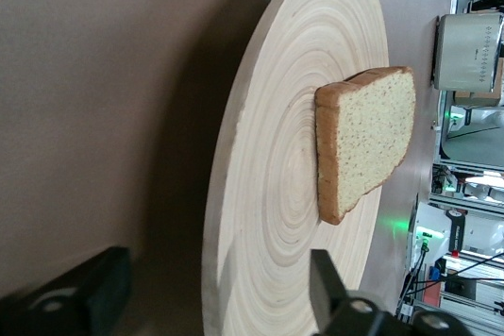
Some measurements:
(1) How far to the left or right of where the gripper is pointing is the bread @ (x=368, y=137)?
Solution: Right: 11.7 cm.
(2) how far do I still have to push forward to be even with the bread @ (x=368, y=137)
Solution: 15.0 cm.
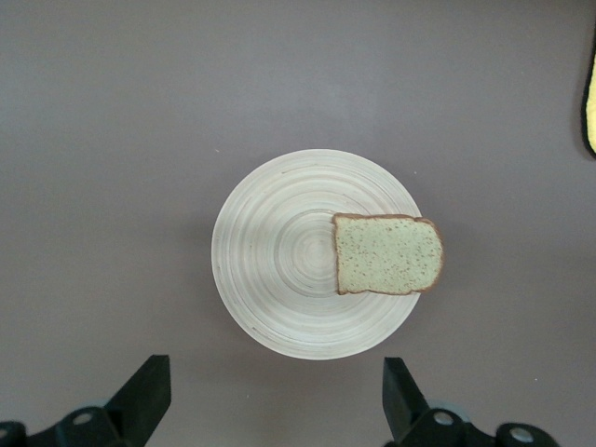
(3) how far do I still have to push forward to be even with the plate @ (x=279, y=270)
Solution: 36.5 cm.
